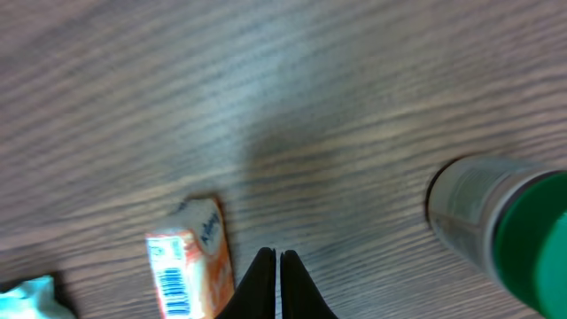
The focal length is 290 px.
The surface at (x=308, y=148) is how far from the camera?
7.2 in
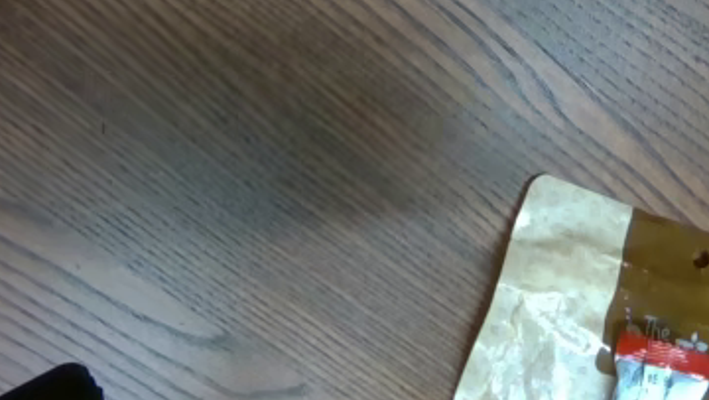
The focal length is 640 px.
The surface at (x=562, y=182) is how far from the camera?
9.4 in
